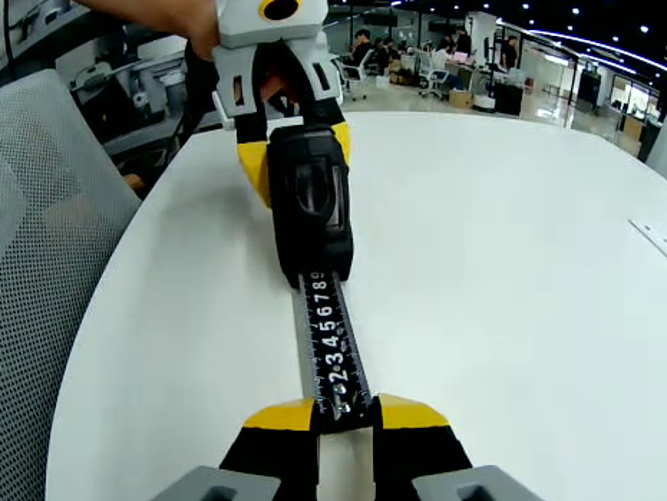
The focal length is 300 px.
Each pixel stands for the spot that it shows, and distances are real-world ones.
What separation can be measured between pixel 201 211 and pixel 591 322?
33.5 cm

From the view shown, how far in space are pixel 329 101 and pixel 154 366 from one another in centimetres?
21.6

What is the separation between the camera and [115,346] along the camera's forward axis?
0.480 ft

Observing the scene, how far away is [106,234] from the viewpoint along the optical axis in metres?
0.24

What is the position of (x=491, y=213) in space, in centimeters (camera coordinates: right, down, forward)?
(14.6, -3.5, 25.4)

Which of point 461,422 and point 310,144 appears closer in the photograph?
point 461,422

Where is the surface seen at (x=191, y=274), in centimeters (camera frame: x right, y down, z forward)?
(-10.0, 1.7, 19.8)

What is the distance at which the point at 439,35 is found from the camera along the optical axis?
14.470 feet

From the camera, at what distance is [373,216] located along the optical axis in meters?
0.25

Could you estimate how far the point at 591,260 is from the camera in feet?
0.65

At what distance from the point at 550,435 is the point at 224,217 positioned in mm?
282

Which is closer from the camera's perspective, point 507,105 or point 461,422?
point 461,422

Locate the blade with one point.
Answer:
(332,340)

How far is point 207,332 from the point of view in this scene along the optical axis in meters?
0.16

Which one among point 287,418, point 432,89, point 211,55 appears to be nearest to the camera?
point 287,418

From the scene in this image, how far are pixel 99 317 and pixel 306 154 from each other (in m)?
0.18

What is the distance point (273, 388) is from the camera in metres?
0.13

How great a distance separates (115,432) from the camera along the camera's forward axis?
104 millimetres

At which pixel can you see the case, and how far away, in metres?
[310,197], 0.164 metres
